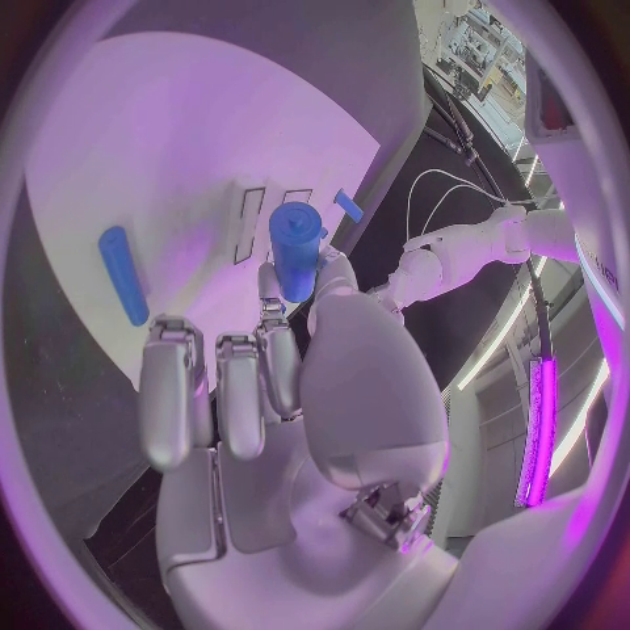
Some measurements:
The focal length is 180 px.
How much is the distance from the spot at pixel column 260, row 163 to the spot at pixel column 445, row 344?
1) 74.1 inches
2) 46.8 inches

2

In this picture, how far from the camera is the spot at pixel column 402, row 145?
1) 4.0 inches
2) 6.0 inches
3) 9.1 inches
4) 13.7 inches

4

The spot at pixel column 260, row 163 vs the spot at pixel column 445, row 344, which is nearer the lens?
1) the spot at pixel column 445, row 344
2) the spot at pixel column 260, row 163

2

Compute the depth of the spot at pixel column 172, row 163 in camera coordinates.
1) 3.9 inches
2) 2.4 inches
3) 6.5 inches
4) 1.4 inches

2

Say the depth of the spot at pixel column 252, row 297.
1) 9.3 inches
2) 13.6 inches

1

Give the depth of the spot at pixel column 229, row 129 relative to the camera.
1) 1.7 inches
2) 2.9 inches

2

